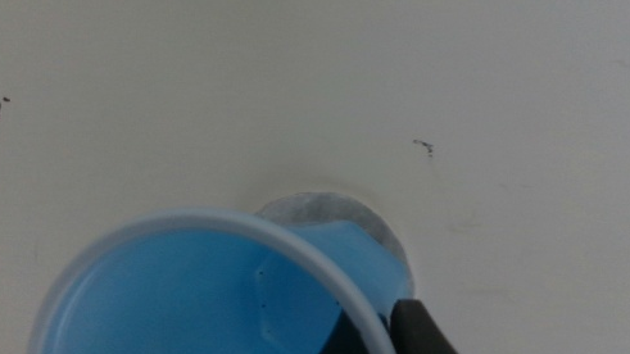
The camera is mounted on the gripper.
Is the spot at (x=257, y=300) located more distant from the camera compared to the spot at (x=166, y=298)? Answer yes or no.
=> Yes.
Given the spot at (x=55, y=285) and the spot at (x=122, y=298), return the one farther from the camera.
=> The spot at (x=55, y=285).
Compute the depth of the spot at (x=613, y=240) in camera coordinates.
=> 23.2 cm.
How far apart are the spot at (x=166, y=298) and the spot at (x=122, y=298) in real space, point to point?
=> 1.2 cm.
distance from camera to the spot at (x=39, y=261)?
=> 28.4 cm.
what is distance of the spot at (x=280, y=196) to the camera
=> 26.2 cm.
